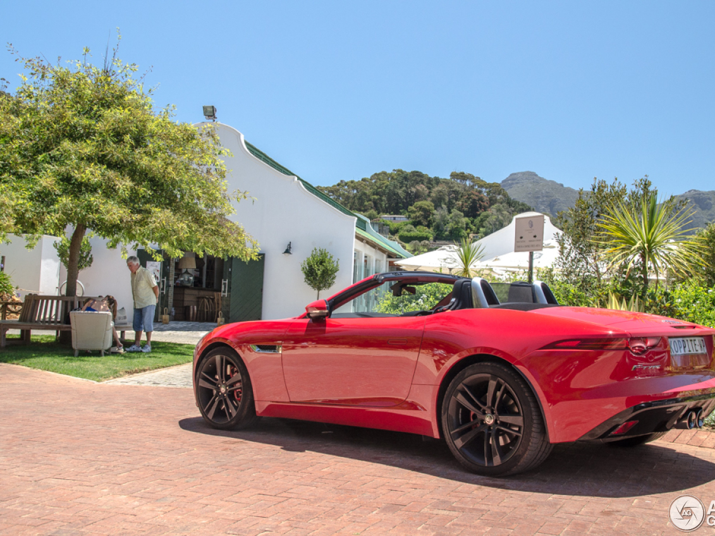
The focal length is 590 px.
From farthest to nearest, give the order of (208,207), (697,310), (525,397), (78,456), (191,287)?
(191,287), (208,207), (697,310), (78,456), (525,397)

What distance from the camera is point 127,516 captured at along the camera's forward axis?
298 cm

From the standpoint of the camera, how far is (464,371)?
377 centimetres

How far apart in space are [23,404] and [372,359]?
4.20m

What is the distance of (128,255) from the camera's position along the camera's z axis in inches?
765

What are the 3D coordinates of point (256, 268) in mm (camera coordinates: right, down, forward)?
(-3321, 32, 19389)

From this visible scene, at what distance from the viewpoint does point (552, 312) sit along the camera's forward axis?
12.7ft

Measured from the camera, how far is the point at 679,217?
28.7ft

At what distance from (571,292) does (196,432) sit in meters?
6.21

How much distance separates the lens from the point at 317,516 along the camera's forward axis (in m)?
3.03

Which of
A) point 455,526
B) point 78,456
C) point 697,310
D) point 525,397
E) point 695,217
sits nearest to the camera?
point 455,526

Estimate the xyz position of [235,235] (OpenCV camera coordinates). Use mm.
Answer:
(-2568, -685, 12350)

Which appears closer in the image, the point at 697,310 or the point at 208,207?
the point at 697,310

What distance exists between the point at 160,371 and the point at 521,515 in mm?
7422

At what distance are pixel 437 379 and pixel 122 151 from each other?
8.48 meters

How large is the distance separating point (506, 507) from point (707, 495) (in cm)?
129

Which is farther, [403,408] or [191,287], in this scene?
[191,287]

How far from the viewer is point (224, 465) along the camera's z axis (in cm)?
403

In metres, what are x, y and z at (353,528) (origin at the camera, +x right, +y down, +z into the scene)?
(-0.02, 1.27, 2.87)

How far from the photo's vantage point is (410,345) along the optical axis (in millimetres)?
4059

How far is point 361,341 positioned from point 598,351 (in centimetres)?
166

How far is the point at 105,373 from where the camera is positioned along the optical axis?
8.43 meters
